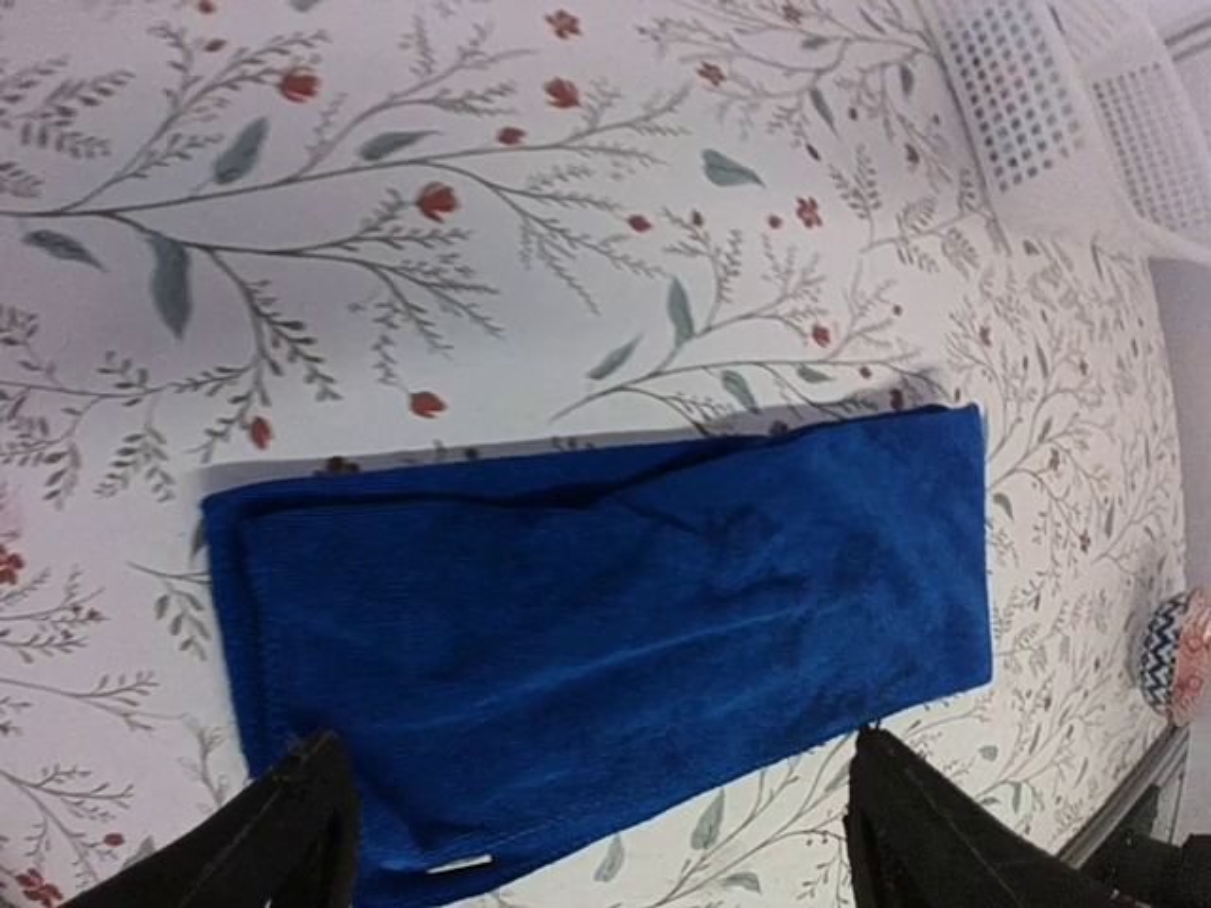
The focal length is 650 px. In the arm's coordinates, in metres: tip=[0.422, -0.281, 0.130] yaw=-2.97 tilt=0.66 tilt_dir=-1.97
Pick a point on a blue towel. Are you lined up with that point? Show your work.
Blue towel: at (553, 644)
Where the gripper would land if lowered straight down: (467, 638)
Offset right in the image ≈ 0.028 m
Offset up in the image ≈ -0.003 m
Image right, in the arm's axes = (cos(yaw), sin(yaw)) = (cos(-2.97), sin(-2.97)) = (-0.985, -0.171)
Image up, in the arm's axes = (-sin(yaw), cos(yaw)) = (0.171, -0.985)
Move = offset right × image right + offset up × image up = 0.028 × (-0.985, -0.171) + (-0.003) × (0.171, -0.985) = (-0.028, -0.002) m
Goal = tip + move = (0.422, -0.281) + (-0.028, -0.002) = (0.394, -0.283) m
Distance to move = √((-0.028)² + (-0.002)²) = 0.028 m
Lined up (within 0.02 m)? 0.028 ≥ 0.02, so no
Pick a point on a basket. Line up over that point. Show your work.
Basket: at (1083, 123)
Where the gripper would land if lowered straight down: (467, 638)
Offset right in the image ≈ 0.280 m
Offset up in the image ≈ 0.232 m
Image right, in the arm's axes = (cos(yaw), sin(yaw)) = (cos(-2.97), sin(-2.97)) = (-0.985, -0.171)
Image up, in the arm's axes = (-sin(yaw), cos(yaw)) = (0.171, -0.985)
Move = offset right × image right + offset up × image up = 0.280 × (-0.985, -0.171) + 0.232 × (0.171, -0.985) = (-0.236, -0.276) m
Goal = tip + move = (0.422, -0.281) + (-0.236, -0.276) = (0.186, -0.557) m
Distance to move = √((-0.236)² + (-0.276)²) = 0.363 m
Lined up before the move (within 0.02 m)? 0.363 ≥ 0.02, so no
